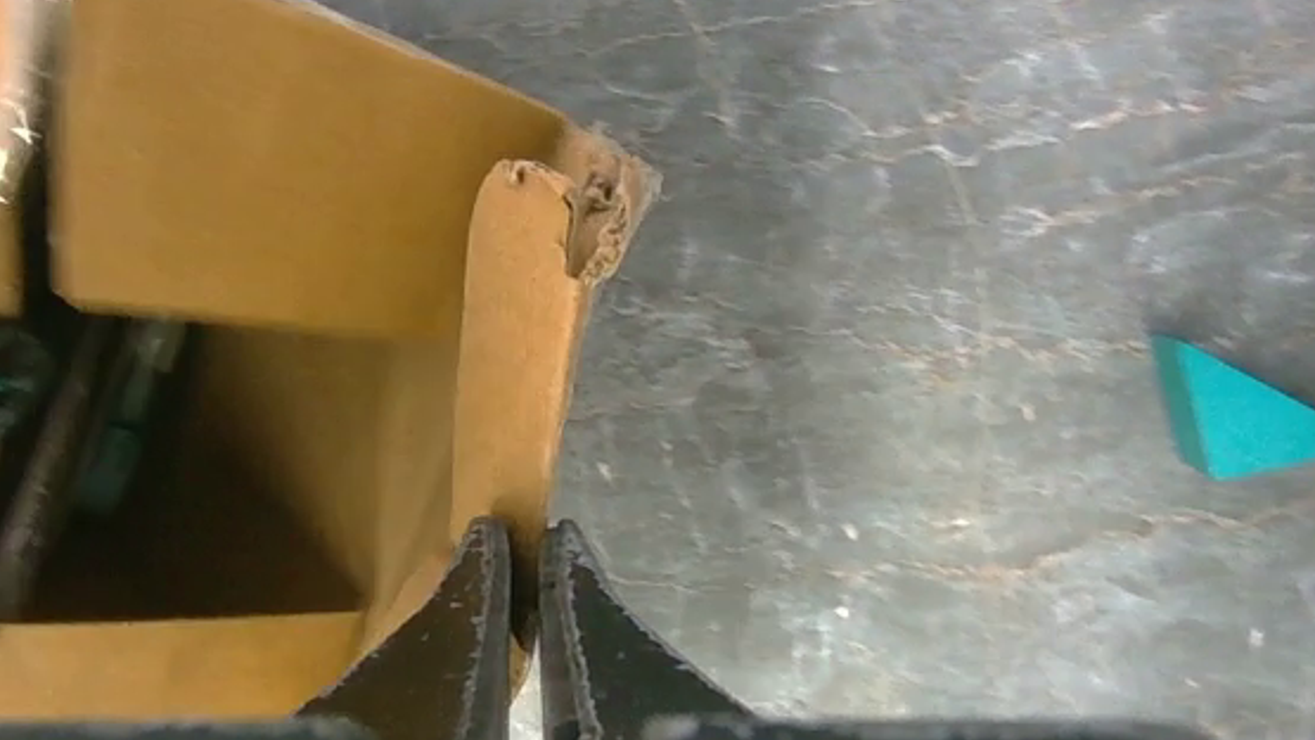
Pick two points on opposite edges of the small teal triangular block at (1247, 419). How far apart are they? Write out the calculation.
True span ≈ 2.5 cm
Opposite edges: (1215, 481), (1267, 382)
Span in the image = √((1267 − 1215)² + (481 − 382)²) = 112 px
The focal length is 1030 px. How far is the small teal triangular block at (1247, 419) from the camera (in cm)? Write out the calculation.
Distance from the camera = focal length × true span ÷ span in the image = 1030 × 2.5 ÷ 112 = 23.0 cm
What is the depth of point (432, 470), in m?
0.247
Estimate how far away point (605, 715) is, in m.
0.079
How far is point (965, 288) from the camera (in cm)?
27.6
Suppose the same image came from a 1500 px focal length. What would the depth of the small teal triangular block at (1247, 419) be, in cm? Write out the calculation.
Distance from the camera = focal length × true span ÷ span in the image = 1500 × 2.5 ÷ 112 = 33.5 cm
